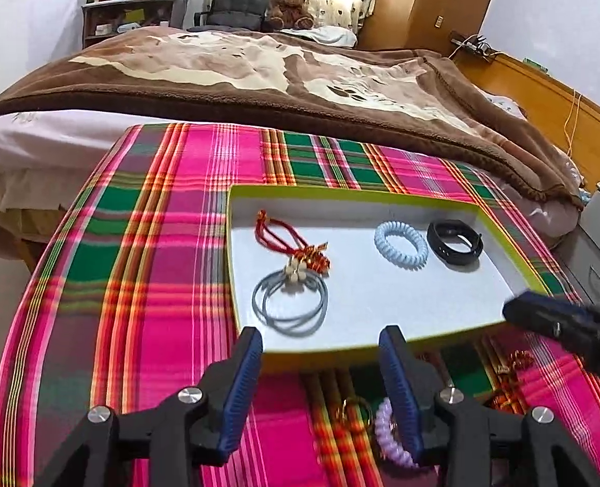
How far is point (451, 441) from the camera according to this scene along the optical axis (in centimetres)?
5.8

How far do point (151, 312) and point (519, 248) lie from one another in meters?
0.414

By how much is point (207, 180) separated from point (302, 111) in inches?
12.03

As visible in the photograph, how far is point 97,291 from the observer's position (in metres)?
0.186

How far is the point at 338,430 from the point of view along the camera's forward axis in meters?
0.157

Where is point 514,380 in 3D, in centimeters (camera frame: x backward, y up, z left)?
(-19.6, -11.0, -17.1)

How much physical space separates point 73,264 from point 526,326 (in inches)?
12.00

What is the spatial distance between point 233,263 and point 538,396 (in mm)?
274

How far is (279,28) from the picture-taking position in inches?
78.35

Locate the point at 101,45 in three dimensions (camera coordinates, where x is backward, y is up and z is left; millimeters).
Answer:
(-729, 636, 647)

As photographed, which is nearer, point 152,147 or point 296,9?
point 152,147

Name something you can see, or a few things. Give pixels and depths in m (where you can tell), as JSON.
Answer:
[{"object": "red cord bracelet", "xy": [290, 239]}, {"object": "brown blanket", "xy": [246, 71], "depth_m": 0.819}, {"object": "purple coil tie", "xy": [391, 440]}, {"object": "light blue coil tie", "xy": [400, 245]}, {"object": "plaid cloth", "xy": [127, 290], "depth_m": 0.194}, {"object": "black band", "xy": [455, 242]}]

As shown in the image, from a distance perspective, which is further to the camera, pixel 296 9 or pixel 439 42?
pixel 296 9

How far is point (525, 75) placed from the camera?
123.0 cm

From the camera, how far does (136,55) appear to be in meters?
0.697

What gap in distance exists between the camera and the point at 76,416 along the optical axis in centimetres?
12.4

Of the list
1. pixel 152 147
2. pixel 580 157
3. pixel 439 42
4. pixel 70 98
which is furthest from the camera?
pixel 439 42

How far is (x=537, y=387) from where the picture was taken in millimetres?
195
